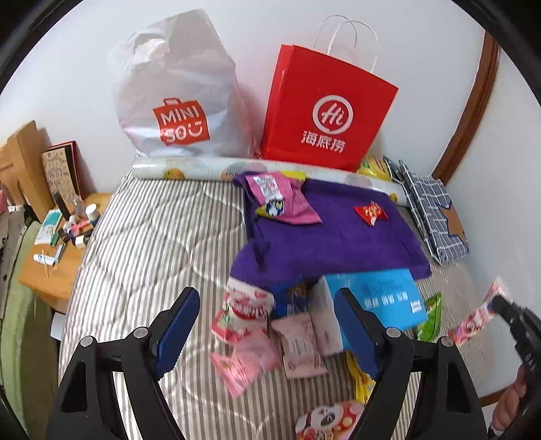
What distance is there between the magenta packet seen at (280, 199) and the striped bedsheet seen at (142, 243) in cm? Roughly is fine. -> approximately 21 cm
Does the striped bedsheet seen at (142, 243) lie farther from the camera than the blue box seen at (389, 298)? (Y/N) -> Y
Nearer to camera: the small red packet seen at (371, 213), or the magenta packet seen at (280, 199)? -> the magenta packet
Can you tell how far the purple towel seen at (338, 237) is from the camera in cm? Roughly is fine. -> approximately 34 cm
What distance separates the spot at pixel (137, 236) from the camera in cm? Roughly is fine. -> approximately 26 cm
